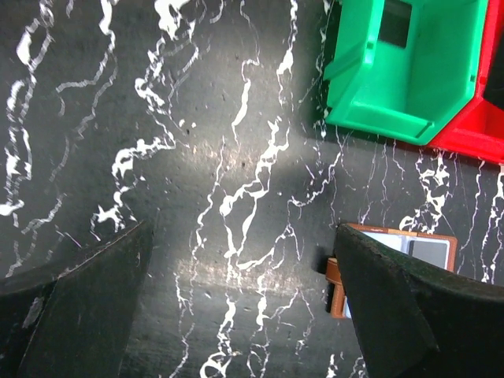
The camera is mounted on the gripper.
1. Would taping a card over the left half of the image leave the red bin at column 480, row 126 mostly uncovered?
yes
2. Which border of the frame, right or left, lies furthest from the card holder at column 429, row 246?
left
